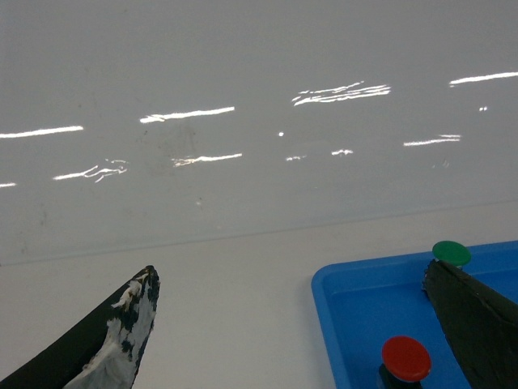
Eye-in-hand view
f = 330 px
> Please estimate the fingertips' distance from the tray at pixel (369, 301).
0.342 m
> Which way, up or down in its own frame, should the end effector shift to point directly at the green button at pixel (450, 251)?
down
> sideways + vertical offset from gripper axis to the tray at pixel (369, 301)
right: 0.120 m, down: 0.243 m
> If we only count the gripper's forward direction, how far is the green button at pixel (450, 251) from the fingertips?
0.209 m
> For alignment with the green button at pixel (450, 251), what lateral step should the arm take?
right: 0.199 m
